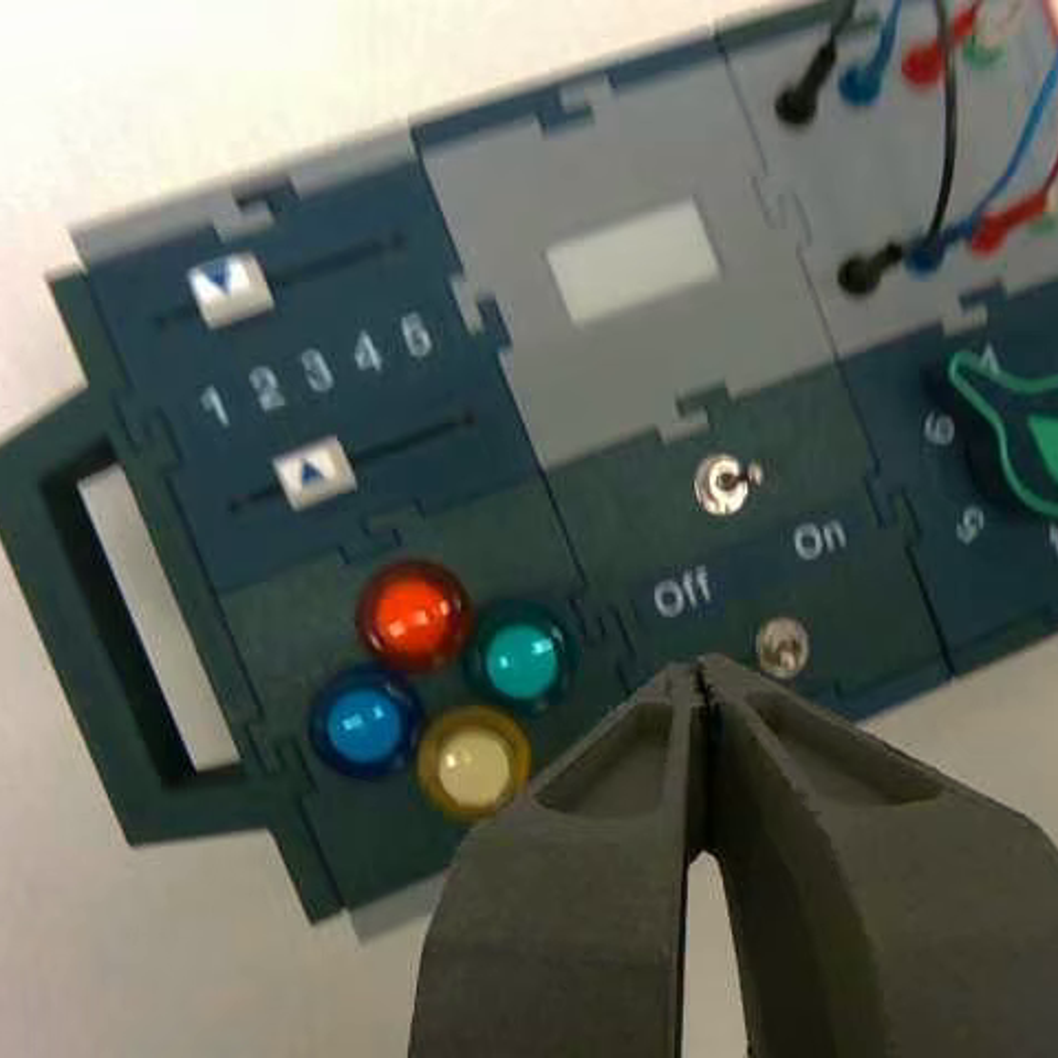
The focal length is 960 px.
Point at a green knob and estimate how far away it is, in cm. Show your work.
Location: (1048, 424)
Edge pixels: (1017, 501), (1045, 378)
Size in the image = sqrt((1045 - 1017)**2 + (501 - 378)**2) = 126 px
Actual size ~ 3.8 cm
Depth = focal length * actual size / size in the image = 960 * 3.8 / 126 = 29.0 cm
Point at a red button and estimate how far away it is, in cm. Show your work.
Location: (413, 607)
Edge pixels: (377, 577), (455, 655)
Size in the image = sqrt((455 - 377)**2 + (655 - 577)**2) = 110 px
Actual size ~ 3.1 cm
Depth = focal length * actual size / size in the image = 960 * 3.1 / 110 = 27.1 cm
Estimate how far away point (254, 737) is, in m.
0.271
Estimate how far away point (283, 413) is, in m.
0.274
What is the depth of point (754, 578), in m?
0.296
